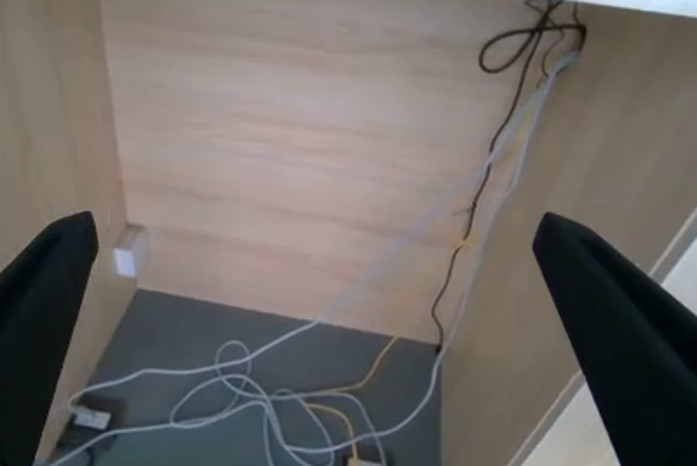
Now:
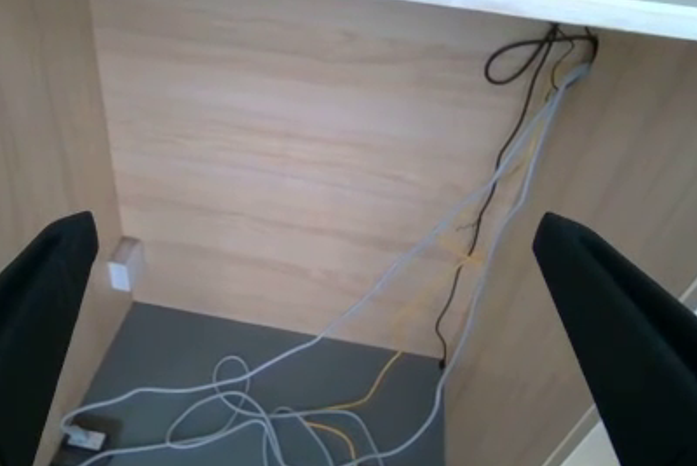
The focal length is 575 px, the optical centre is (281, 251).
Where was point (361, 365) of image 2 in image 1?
[358, 350]
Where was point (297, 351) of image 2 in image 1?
[293, 335]
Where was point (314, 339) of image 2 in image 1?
[310, 324]
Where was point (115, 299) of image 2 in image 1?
[121, 285]
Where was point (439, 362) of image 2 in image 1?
[436, 347]
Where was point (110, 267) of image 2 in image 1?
[116, 254]
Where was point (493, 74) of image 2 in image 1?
[487, 62]
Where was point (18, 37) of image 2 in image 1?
[32, 23]
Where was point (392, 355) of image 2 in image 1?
[389, 340]
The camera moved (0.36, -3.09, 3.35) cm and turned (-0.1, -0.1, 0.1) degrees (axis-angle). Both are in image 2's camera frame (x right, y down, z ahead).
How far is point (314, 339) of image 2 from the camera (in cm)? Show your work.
Match in image 1: (310, 324)
Lens distortion: small
Corrected for the turn = (310, 324) rotated by (0.1, 0.1, -0.1) degrees = (311, 323)
Parallax in y = 323 - 339 = -16 px
Pixels from centre = 323 - 251 = 72 px
Depth = (focal length × move down - pixels from centre × move ahead) / parallax = (575 × (-3.09) - 72 × 3.35) / (-16) = (-1776.75 - 241.2) / (-16) = -2017.95 / (-16) = 126.1 cm
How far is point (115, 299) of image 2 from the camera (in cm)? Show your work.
Match in image 1: (121, 285)
Lens distortion: small
Corrected for the turn = (121, 285) rotated by (0.1, 0.1, -0.1) degrees = (122, 284)
Parallax in y = 284 - 299 = -15 px
Pixels from centre = 284 - 251 = 33 px
Depth = (focal length × move down - pixels from centre × move ahead) / parallax = (575 × (-3.09) - 33 × 3.35) / (-15) = (-1776.75 - 110.55) / (-15) = -1887.3 / (-15) = 125.8 cm
